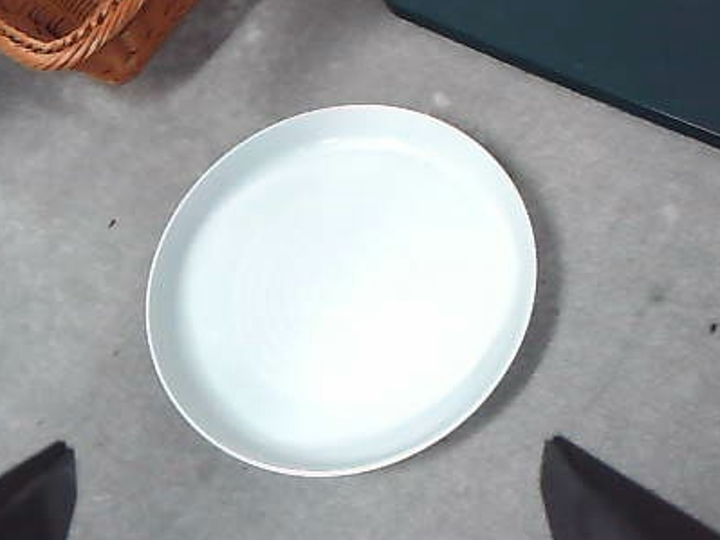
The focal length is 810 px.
Depth to the plate near (341, 288), please. Tell me briefly. -> Somewhere near 15.2 inches.
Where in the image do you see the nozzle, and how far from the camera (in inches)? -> I can't find the nozzle in this picture.
